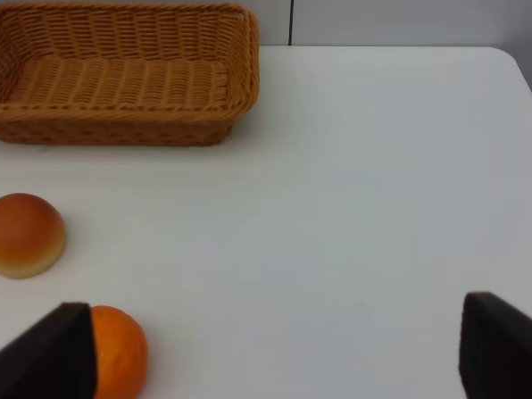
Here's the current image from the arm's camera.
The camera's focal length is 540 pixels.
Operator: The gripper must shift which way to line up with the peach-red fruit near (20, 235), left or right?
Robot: left
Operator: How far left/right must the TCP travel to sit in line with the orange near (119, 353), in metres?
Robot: 0.087 m to the left
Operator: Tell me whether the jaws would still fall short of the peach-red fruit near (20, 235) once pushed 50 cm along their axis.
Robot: no
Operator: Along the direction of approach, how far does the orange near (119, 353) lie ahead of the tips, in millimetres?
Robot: about 180 mm
